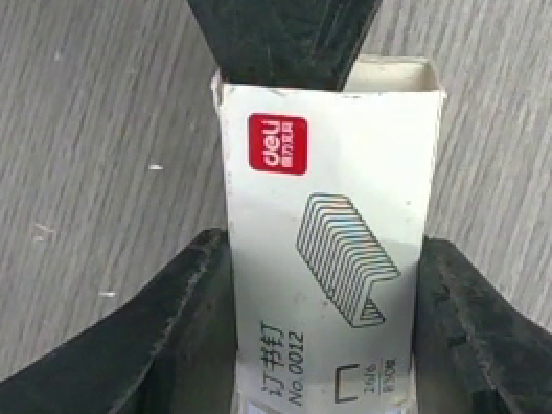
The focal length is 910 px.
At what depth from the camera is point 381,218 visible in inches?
5.06

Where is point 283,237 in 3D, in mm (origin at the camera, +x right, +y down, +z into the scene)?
(1, 4, 131)

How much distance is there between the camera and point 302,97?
0.121 meters

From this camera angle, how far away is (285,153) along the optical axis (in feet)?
0.409

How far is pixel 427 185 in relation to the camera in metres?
0.126

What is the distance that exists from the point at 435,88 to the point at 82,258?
0.136m

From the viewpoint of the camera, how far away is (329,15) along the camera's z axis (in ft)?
0.378

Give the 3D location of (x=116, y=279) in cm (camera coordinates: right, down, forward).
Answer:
(-4.0, 1.8, 23.4)

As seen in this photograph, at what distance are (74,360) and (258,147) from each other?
0.141 feet

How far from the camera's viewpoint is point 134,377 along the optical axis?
88 millimetres

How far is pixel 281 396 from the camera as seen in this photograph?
0.467 feet

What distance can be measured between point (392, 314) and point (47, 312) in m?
0.126

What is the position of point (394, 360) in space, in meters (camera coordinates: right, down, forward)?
(0.018, 0.023, 0.139)

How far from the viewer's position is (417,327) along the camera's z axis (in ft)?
0.427

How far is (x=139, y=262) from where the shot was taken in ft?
0.766
